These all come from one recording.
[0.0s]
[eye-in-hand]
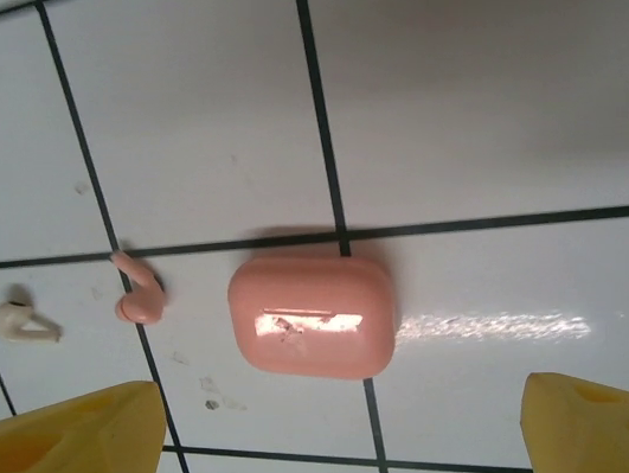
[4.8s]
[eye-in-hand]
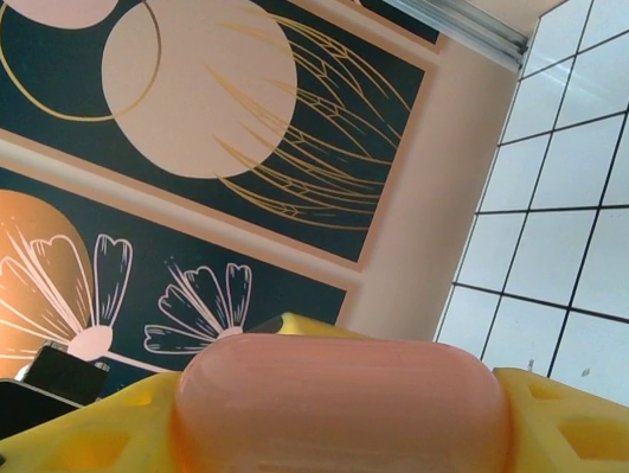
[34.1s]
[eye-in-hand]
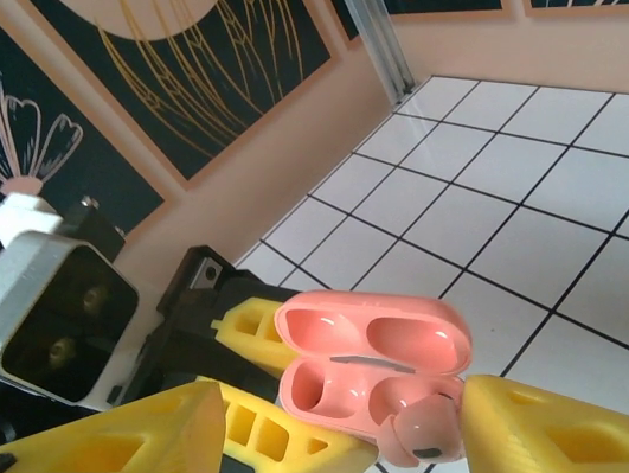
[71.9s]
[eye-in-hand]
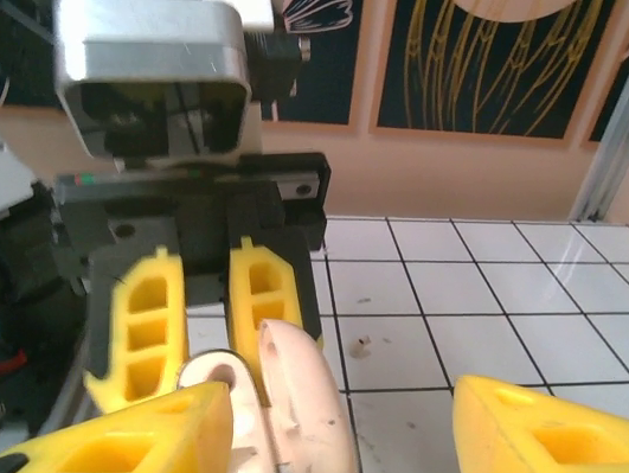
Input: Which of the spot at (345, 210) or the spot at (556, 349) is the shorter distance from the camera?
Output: the spot at (556, 349)
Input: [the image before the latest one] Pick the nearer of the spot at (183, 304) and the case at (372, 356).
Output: the case at (372, 356)
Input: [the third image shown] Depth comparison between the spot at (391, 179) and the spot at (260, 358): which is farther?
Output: the spot at (391, 179)
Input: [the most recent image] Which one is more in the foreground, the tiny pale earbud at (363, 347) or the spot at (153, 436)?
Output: the spot at (153, 436)
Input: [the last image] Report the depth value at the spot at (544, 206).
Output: 79.9 centimeters
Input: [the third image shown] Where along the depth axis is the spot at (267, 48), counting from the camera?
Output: 69.5 centimeters
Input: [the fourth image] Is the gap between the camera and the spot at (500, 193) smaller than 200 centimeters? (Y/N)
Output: Y
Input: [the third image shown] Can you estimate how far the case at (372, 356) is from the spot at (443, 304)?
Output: 2.7 centimeters
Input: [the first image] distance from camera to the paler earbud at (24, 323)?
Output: 22.5 centimeters
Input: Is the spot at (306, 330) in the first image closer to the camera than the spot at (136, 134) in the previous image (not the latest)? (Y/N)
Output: Y
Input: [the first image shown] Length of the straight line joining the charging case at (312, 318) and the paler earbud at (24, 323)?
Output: 15.2 centimeters
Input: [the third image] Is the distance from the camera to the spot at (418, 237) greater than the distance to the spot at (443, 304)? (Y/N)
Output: Y
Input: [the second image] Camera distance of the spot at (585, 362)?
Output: 38.9 centimeters
